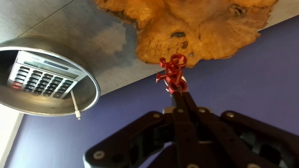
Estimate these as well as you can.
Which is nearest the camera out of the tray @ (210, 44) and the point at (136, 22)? the point at (136, 22)
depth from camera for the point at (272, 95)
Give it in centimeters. 32.7 centimeters
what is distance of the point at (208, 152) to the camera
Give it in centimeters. 8.9 centimeters
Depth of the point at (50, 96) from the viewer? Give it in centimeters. 37.0 centimeters
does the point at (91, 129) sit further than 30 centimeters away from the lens yes
